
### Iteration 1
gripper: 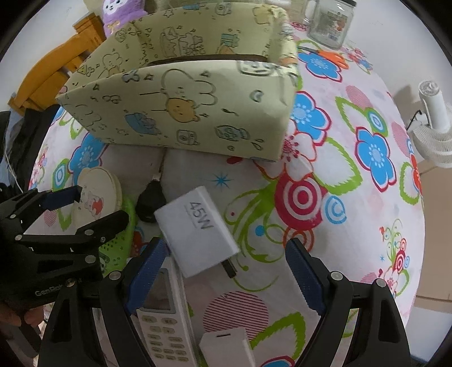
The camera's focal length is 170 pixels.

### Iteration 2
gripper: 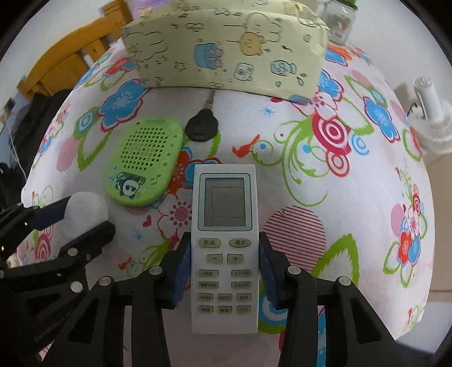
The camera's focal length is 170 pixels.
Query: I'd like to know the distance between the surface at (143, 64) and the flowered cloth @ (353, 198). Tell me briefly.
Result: Roughly 10.2 inches in a straight line.
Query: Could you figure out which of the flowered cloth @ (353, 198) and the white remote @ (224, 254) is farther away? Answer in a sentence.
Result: The flowered cloth is deeper.
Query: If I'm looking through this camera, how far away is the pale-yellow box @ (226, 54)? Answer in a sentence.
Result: It's 4.7 inches away.
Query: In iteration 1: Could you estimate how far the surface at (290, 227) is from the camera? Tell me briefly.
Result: Around 5.5 inches.
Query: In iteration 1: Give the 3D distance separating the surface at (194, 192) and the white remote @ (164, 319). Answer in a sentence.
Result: It comes to 4.3 inches.
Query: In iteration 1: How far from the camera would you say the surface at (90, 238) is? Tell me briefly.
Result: 3.4 inches.
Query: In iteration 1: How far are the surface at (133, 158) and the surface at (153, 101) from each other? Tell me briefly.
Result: About 3.8 inches apart.
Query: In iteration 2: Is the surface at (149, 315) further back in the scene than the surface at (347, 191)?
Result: Nope
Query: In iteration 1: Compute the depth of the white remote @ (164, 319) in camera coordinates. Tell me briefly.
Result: Approximately 4.3 inches.
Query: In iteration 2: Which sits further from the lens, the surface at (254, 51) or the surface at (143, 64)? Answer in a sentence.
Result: The surface at (143, 64) is the farther one.
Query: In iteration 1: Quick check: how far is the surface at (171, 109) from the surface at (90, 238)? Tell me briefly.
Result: Somewhere around 3.9 inches.
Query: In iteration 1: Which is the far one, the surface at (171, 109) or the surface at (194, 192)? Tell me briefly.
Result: Probably the surface at (194, 192).
